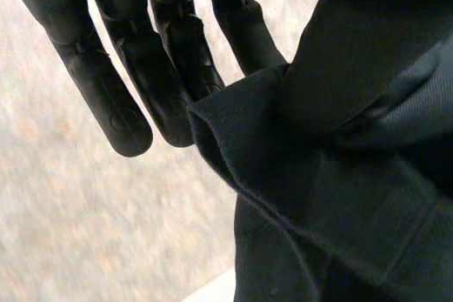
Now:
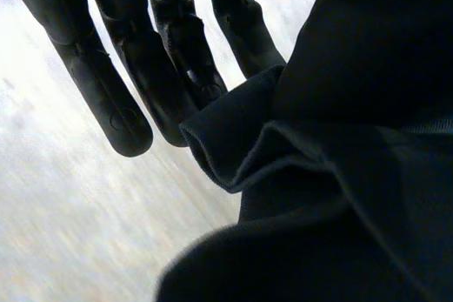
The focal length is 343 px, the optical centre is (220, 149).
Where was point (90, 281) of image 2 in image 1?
[58, 103]
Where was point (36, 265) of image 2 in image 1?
[9, 79]
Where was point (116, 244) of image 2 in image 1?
hidden
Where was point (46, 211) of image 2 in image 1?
[20, 30]
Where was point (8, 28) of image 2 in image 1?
out of view
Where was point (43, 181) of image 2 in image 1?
[18, 0]
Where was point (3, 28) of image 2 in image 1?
out of view
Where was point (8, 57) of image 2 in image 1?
out of view
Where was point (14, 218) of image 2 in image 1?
out of view
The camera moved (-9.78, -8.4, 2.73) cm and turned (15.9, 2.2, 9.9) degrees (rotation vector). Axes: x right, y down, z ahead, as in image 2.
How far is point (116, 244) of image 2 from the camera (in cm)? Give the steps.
In image 1: hidden, so can't triangulate
Depth ~ 60.7 cm
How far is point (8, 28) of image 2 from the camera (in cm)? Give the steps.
In image 1: out of view, so can't triangulate
Depth ~ 67.6 cm
